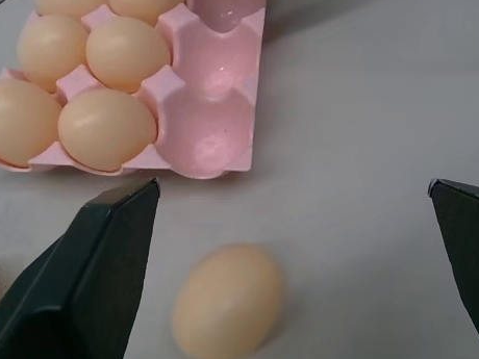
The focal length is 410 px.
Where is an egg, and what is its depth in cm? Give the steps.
Position in the image: (229, 303)
Edges: (187, 279), (269, 330)
Size in pixels = sqrt((269 - 187)**2 + (330 - 279)**2) = 97 px
Physical size ~ 3.5 cm
Distance = focal length * physical size / size in pixels = 410 * 3.5 / 97 = 14.8 cm
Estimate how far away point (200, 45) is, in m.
0.225
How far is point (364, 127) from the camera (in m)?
0.213
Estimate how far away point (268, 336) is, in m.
0.160
